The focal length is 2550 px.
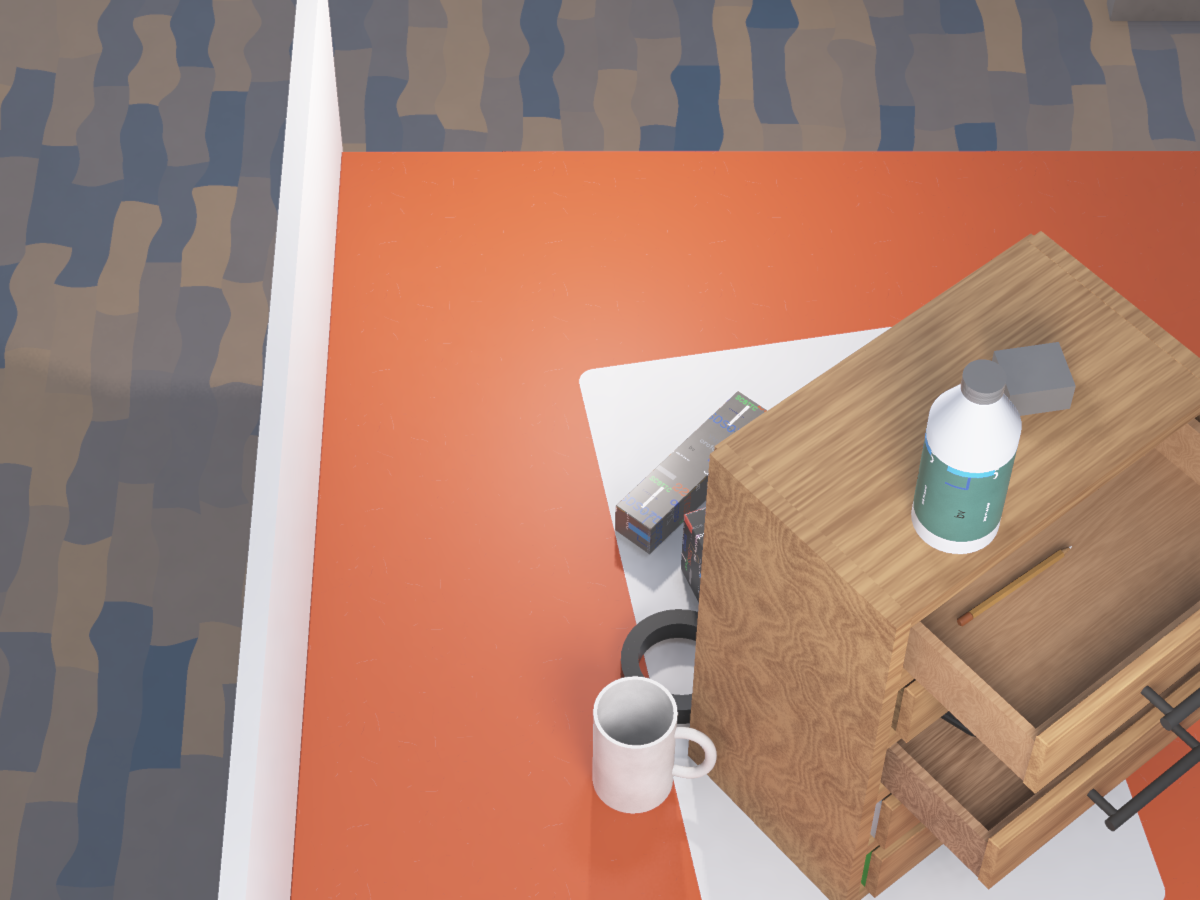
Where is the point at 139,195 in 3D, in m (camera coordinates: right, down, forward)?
(-0.629, -0.347, 3.488)

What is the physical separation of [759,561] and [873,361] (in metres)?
0.180

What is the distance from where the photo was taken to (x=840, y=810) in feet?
6.782

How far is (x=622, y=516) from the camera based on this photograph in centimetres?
238.8

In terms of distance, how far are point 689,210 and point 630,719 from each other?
0.651 metres

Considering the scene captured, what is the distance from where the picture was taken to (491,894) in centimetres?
218.4

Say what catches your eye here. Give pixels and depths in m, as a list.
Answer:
- bottle (967,462): 1.776 m
- pencil (1012,586): 1.938 m

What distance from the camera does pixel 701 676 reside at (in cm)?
215.1

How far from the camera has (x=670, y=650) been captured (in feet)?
7.661

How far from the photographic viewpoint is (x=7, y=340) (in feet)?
10.926

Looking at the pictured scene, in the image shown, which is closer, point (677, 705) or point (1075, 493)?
point (1075, 493)

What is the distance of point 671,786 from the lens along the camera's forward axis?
7.367 feet

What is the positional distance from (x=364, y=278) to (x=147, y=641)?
2.209 ft

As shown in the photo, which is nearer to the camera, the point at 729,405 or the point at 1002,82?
the point at 729,405

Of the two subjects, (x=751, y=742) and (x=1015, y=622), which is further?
(x=751, y=742)

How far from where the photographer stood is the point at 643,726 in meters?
2.245

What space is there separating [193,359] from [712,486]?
1511mm

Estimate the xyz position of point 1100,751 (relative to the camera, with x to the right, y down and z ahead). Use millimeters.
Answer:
(388, 234, 1981)
